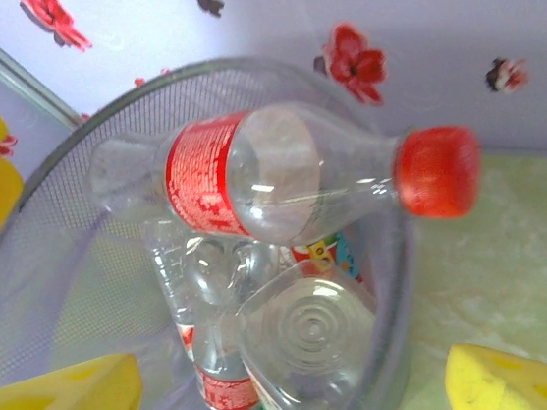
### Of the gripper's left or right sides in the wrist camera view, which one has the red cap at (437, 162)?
right

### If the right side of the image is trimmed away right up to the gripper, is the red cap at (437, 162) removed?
yes

